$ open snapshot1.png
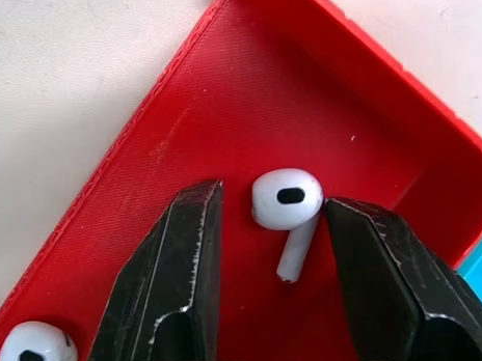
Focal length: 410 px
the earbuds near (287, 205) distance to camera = 3.7 inches
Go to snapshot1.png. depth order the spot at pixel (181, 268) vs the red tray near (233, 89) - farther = the red tray near (233, 89)
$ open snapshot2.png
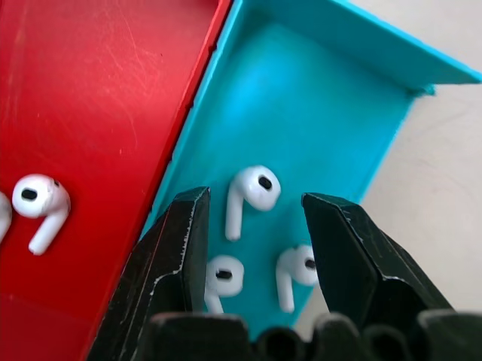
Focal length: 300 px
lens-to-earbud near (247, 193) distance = 4.0 inches
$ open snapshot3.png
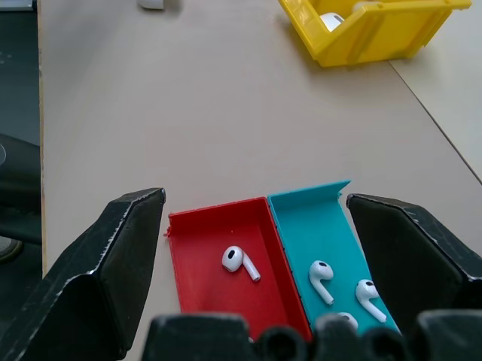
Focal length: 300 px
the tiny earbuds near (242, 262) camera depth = 8.3 inches
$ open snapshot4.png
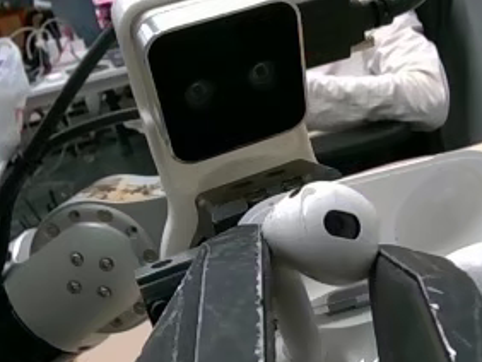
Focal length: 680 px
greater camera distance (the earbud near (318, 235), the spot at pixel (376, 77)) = the spot at pixel (376, 77)
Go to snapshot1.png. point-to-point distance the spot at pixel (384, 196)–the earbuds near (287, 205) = 1.2 inches
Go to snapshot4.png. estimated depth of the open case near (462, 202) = 6.4 inches
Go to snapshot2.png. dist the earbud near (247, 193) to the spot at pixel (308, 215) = 0.8 inches
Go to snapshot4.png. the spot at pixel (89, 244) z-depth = 10.2 inches
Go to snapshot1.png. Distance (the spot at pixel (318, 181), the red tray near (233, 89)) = 1.2 inches
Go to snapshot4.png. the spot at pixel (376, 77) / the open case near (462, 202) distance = 38.0 inches
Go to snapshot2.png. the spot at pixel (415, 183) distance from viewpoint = 4.6 inches
